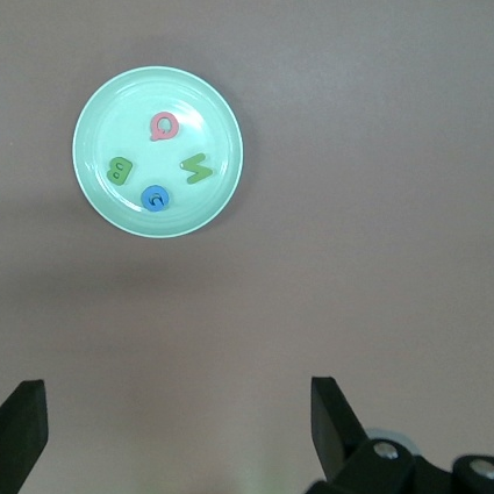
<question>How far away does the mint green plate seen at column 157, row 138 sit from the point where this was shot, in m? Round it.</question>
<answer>That's 0.54m.</answer>
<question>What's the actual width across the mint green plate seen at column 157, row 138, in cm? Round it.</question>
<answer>About 20cm across.</answer>
